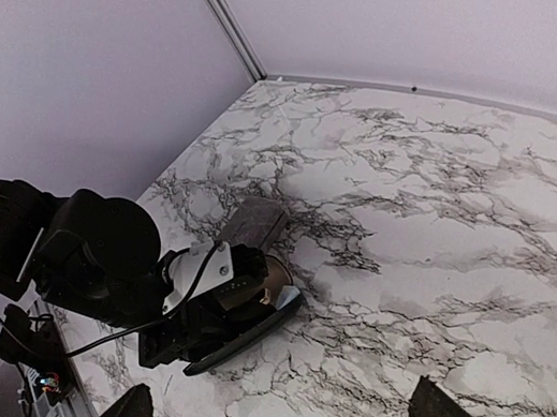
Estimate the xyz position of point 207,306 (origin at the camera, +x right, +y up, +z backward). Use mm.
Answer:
(-68, -94, -344)

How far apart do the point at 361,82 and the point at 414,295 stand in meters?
0.466

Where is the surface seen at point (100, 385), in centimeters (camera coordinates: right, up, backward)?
(-26.4, -25.9, -46.1)

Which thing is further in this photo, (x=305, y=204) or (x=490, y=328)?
(x=305, y=204)

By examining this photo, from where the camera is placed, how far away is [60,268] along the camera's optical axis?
23.0 centimetres

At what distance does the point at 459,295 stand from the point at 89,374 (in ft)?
1.731

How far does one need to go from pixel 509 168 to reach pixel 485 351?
238 mm

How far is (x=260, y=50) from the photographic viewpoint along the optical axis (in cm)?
85.8

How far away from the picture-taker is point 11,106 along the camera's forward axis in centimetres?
56.6

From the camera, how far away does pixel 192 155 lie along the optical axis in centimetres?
76.8

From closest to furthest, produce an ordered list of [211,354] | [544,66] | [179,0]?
[211,354]
[544,66]
[179,0]

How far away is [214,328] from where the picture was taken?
33.6cm

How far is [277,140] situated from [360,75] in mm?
222

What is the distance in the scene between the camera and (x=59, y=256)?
0.218 meters

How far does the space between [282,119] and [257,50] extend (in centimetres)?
28.3

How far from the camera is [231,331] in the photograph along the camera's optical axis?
1.188 feet

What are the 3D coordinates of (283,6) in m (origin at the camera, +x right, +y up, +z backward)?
(0.011, 0.412, -0.683)

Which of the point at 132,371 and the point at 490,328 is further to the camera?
the point at 132,371

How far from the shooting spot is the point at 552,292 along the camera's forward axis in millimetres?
290

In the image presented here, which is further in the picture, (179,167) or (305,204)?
(179,167)

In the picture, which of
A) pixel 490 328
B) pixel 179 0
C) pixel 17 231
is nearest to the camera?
pixel 17 231

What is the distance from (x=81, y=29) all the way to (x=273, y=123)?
44.4 cm

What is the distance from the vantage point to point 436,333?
0.325 meters
